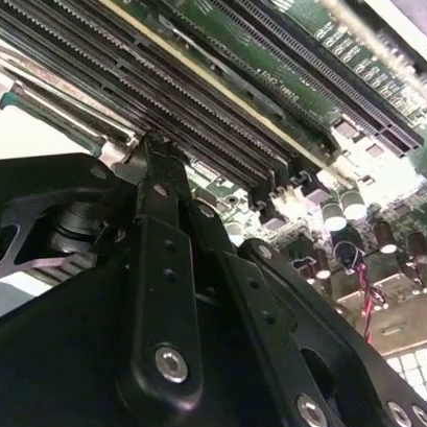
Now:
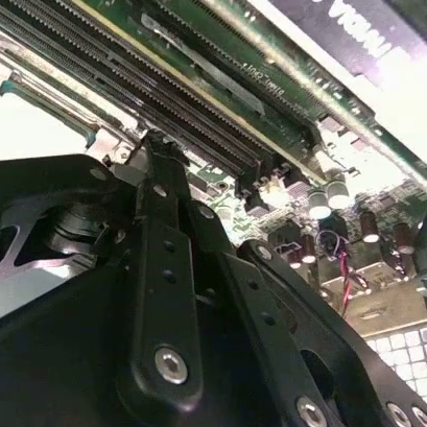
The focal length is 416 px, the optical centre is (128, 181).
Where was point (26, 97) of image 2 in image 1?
[28, 110]
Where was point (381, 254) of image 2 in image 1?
[398, 265]
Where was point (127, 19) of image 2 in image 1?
[147, 17]
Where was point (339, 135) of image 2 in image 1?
[354, 141]
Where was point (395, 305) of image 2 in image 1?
[417, 319]
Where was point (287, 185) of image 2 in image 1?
[305, 193]
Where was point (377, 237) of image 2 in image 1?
[394, 247]
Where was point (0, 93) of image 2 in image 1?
[0, 106]
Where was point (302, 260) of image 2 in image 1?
[316, 276]
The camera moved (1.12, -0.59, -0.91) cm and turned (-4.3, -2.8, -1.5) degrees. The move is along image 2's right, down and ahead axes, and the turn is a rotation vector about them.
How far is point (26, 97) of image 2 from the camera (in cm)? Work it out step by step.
Same point in image 1: (28, 110)
Lens distortion: small
With the camera's turn undone = (28, 110) rotated by (4.3, 2.8, 1.5) degrees = (50, 76)
Parallax in x = 50 - 26 = 24 px
Pixels from centre = 50 - 128 = -78 px
Depth = (focal length * move right - pixels from centre * move ahead) / parallax = (416 * 1.12 - (-78) * (-0.91)) / 24 = (465.92 - 70.98) / 24 = 394.94 / 24 = 16.5 cm
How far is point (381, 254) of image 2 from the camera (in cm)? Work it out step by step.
Same point in image 1: (398, 265)
Lens distortion: too large to triangulate
Depth by eye: about 17.5 cm
